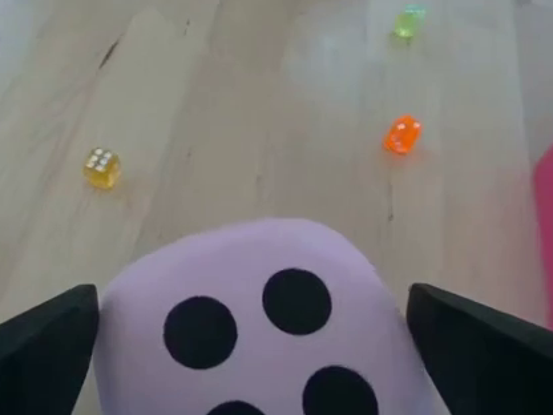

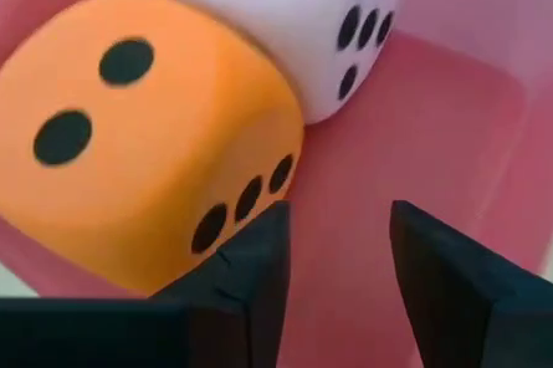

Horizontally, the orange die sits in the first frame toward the right.
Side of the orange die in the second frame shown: left.
